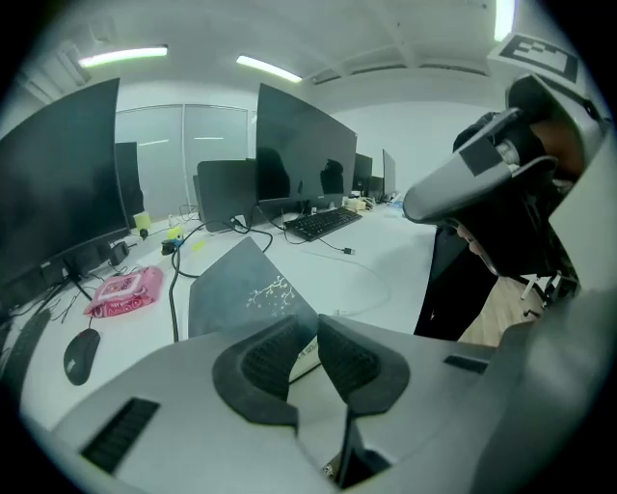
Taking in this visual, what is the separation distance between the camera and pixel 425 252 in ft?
1.313

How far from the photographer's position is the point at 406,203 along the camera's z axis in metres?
0.099

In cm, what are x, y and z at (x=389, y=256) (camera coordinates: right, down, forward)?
(22.6, 3.3, 38.0)

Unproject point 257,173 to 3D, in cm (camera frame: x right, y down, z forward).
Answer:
(-15.1, -21.0, 39.6)

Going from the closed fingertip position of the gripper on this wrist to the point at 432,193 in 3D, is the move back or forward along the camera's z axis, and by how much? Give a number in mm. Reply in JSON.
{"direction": "back", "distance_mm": 32}

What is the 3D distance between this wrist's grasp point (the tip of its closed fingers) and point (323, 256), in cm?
26.8

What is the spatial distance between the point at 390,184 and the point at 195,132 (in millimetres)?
3326

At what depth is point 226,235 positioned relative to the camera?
48.3 centimetres

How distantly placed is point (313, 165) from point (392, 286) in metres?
0.518

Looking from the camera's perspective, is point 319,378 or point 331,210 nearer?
point 319,378

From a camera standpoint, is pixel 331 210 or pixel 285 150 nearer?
pixel 285 150

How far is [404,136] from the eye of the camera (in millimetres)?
2316

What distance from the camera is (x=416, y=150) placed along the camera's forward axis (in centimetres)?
224.5

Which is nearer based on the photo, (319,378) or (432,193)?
(432,193)

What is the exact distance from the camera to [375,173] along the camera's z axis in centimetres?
295.8

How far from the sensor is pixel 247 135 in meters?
2.640

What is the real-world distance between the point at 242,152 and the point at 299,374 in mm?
3623

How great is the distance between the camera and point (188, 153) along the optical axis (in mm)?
1961

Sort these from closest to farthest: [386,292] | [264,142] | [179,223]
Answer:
[386,292] < [264,142] < [179,223]

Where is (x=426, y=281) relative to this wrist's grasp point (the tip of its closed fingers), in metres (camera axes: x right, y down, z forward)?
(0.254, 0.030, 0.163)

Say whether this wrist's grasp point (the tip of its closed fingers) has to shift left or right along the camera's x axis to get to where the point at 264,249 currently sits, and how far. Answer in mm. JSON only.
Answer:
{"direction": "left", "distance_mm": 130}

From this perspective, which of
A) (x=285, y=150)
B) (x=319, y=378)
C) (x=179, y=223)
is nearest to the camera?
(x=319, y=378)

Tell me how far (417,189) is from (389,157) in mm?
1607

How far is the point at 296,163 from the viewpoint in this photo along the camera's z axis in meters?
0.486

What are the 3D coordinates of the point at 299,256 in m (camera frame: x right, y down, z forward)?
(-0.025, 0.030, 0.372)

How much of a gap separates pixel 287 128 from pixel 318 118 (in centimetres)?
18.4

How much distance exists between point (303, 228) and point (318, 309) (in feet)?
1.040
